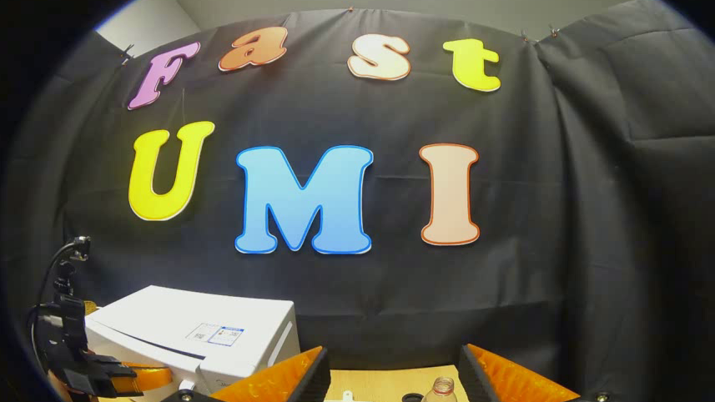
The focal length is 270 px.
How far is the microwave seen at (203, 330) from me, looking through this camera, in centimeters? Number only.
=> 33.9
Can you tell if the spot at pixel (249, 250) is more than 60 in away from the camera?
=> No
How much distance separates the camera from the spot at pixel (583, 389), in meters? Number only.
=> 0.350
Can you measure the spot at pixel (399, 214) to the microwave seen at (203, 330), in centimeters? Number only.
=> 50.7
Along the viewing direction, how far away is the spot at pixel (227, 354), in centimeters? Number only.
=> 28.3
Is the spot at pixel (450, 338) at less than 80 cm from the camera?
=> Yes
